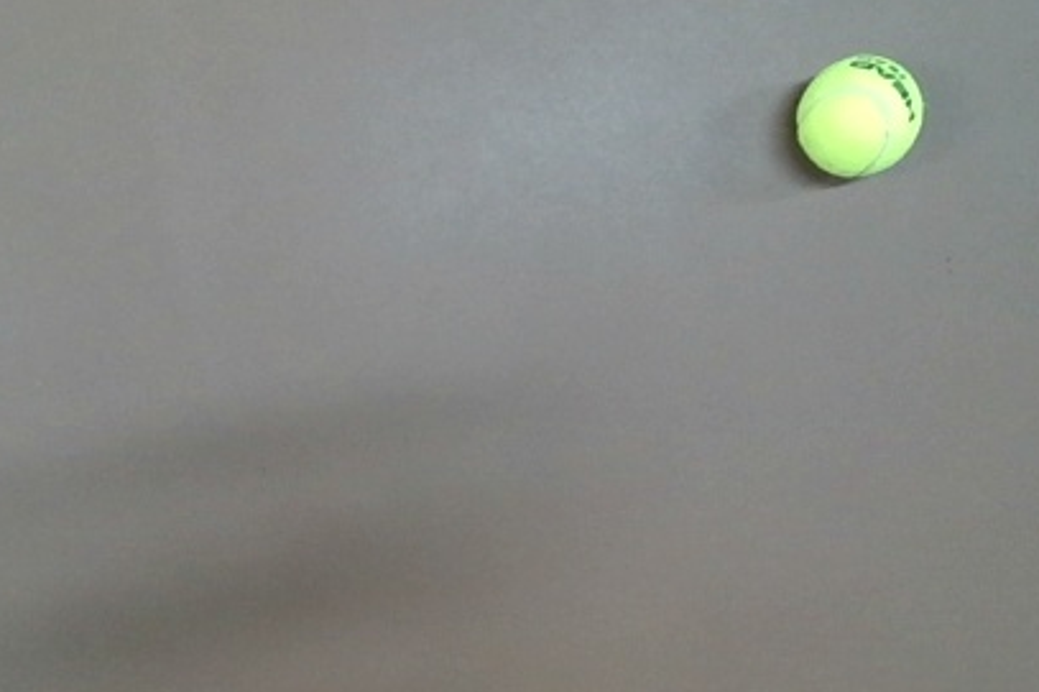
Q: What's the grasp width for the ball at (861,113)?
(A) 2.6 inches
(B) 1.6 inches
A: (A) 2.6 inches
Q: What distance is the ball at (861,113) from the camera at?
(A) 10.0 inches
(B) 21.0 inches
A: (B) 21.0 inches
